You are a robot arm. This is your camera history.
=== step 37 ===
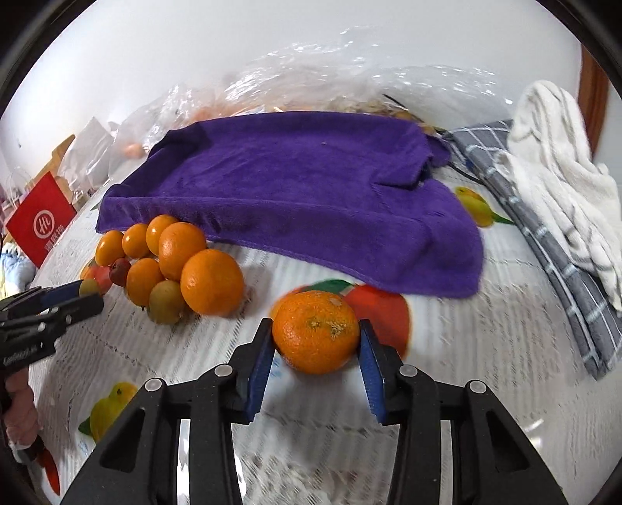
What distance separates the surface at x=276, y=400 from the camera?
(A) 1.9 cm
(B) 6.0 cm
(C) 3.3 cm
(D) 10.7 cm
D

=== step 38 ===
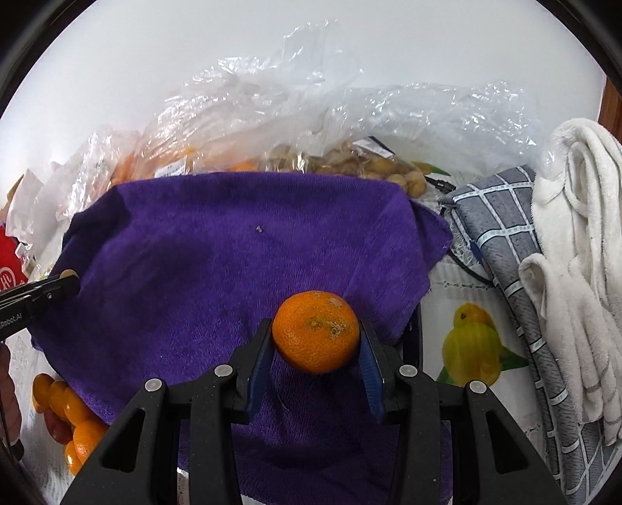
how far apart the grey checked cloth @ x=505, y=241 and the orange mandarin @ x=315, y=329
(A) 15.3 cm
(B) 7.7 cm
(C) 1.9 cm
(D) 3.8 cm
A

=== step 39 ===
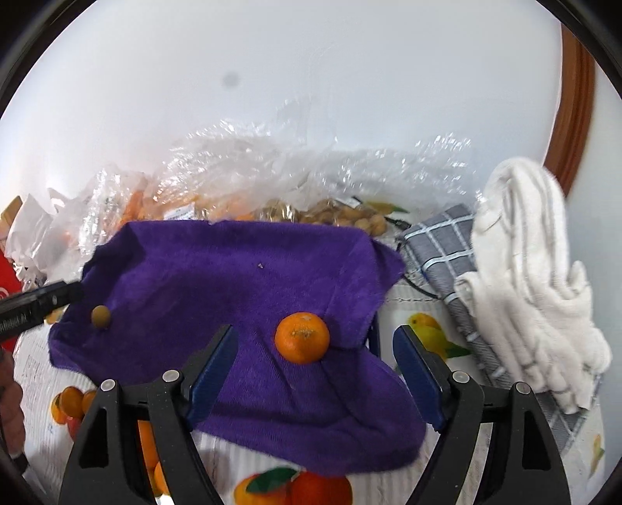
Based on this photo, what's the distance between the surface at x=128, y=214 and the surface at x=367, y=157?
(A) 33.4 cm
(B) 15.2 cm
A

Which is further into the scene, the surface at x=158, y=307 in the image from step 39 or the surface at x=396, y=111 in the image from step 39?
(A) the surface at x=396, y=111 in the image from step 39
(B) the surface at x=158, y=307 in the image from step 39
A

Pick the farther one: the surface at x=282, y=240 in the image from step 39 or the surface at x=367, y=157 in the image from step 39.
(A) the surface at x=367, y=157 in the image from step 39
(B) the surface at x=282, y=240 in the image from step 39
B

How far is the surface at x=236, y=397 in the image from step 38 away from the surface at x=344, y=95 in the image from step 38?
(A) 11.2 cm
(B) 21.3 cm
B

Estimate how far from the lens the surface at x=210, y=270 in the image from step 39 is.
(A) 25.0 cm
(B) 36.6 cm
A

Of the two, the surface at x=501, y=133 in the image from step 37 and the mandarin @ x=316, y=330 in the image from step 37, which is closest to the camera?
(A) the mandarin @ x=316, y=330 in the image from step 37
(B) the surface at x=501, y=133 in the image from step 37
A

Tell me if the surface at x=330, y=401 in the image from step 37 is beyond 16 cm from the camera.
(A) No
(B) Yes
A

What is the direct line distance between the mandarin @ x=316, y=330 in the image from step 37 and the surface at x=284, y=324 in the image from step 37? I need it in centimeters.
1.4 cm

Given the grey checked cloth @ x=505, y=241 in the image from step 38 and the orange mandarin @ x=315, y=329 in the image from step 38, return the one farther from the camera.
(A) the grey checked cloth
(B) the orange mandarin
A

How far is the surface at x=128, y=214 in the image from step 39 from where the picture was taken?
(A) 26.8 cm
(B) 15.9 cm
A

